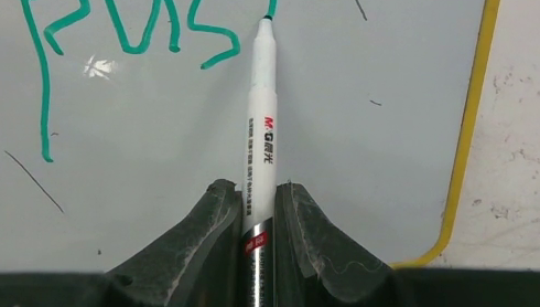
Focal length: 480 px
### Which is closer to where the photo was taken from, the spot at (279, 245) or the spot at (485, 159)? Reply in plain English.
Pretty sure it's the spot at (279, 245).

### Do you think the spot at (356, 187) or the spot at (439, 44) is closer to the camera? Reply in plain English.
Should be the spot at (439, 44).

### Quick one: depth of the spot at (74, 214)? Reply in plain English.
Its depth is about 202 mm.

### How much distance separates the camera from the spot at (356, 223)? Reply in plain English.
About 224 mm from the camera.

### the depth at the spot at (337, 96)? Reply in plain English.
185 mm from the camera.

